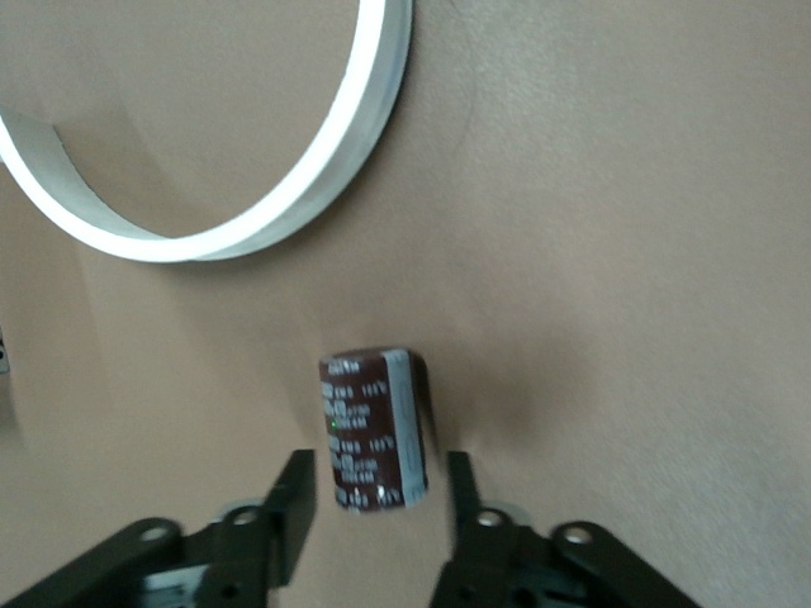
Operator: If we want the white curved clip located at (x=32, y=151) and the dark brown cylindrical capacitor less likely to touch, which way should the white curved clip be nudged sideways in the picture, right or left? Answer in JSON.
Robot: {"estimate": "left"}
Operator: If a robot used the white curved clip's position as its estimate of where the dark brown cylindrical capacitor is, which way would that estimate be off in the image, right or left? Answer in JSON.
Robot: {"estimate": "left"}
